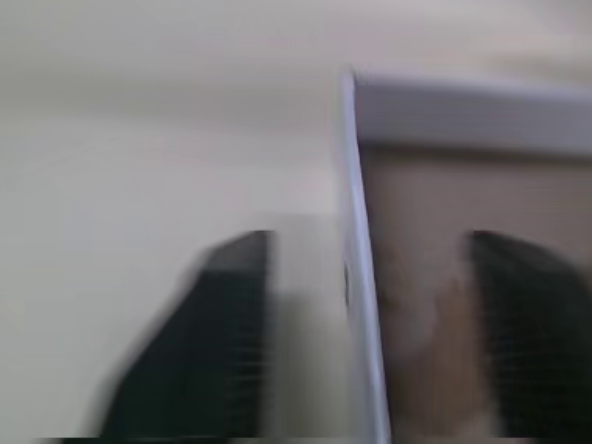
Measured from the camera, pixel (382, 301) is 0.12 m away.
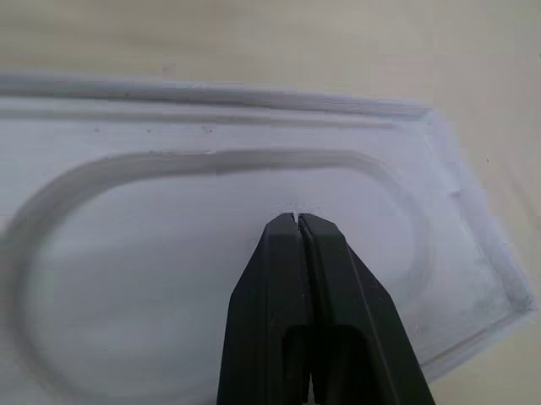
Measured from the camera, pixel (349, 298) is 0.06 m away.
